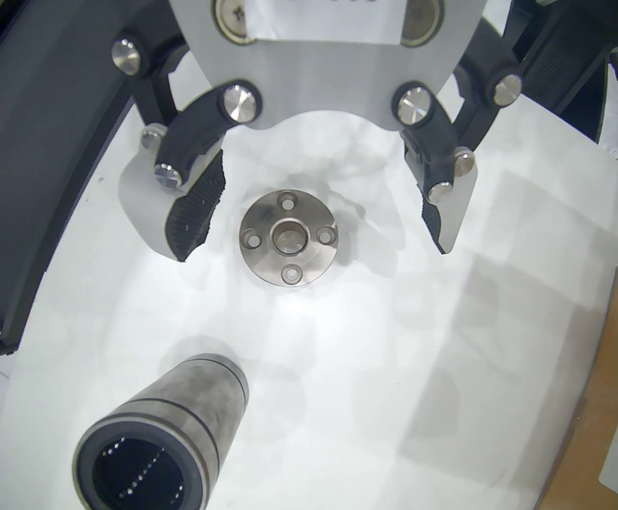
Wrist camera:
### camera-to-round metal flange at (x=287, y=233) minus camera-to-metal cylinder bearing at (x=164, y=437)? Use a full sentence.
The offset in depth of the round metal flange at (x=287, y=233) relative to the metal cylinder bearing at (x=164, y=437) is 56 millimetres.

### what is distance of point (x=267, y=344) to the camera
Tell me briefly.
From the lens, point (x=267, y=344) is about 148 millimetres away.

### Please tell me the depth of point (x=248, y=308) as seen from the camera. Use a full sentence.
Relative to the camera, point (x=248, y=308) sits at a depth of 149 millimetres.

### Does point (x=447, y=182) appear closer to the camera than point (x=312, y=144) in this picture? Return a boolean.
True

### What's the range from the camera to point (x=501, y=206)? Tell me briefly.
The picture puts point (x=501, y=206) at a depth of 171 millimetres.

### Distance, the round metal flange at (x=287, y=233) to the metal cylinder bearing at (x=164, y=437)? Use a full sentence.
The direct distance between the round metal flange at (x=287, y=233) and the metal cylinder bearing at (x=164, y=437) works out to 101 millimetres.

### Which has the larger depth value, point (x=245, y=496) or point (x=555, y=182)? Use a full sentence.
Comparing point (x=555, y=182) and point (x=245, y=496), the more distant object is point (x=555, y=182).

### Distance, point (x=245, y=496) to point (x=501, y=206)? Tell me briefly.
Point (x=245, y=496) and point (x=501, y=206) are 273 millimetres apart.

